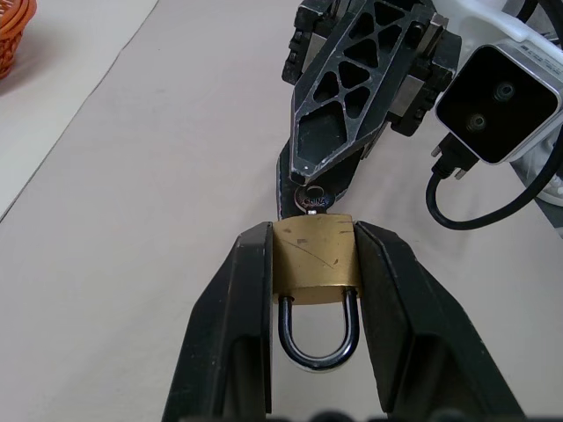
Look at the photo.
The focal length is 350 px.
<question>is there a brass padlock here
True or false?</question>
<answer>True.</answer>
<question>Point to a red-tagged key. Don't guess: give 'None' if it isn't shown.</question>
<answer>None</answer>
